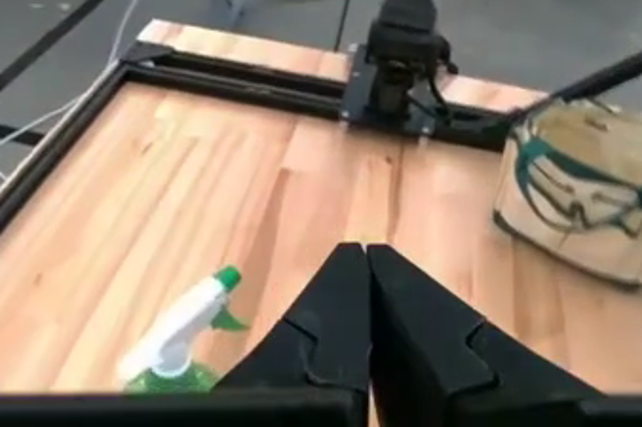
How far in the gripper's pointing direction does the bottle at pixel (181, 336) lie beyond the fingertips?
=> The bottle at pixel (181, 336) is 23.2 centimeters ahead.
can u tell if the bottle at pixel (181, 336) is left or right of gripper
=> Left.
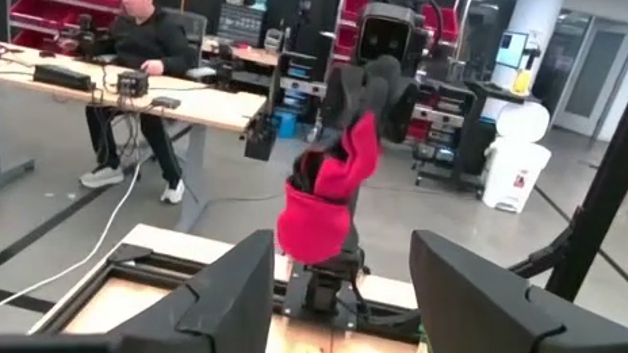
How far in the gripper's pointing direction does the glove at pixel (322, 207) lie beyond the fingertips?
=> The glove at pixel (322, 207) is 22.8 centimeters ahead.
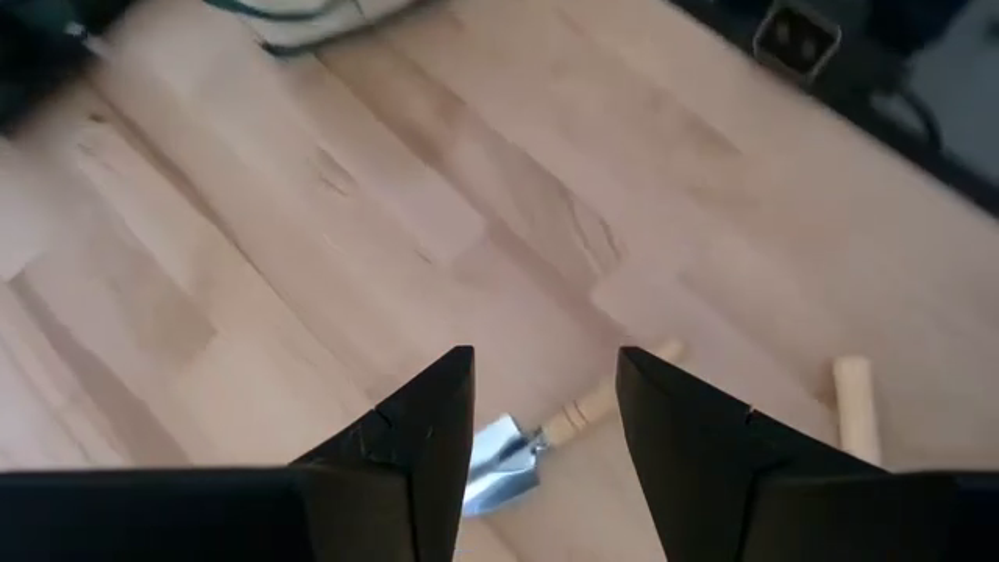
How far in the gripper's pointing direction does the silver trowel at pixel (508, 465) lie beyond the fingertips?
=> The silver trowel at pixel (508, 465) is 14.0 centimeters ahead.
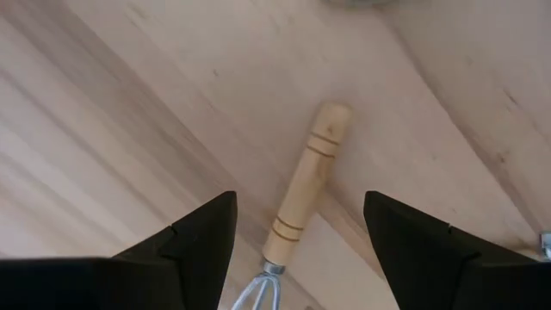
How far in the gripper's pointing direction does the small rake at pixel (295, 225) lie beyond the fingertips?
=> The small rake at pixel (295, 225) is 3.3 centimeters ahead.
